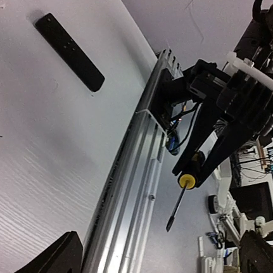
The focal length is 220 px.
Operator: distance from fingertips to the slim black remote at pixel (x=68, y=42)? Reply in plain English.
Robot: I estimate 31.2cm.
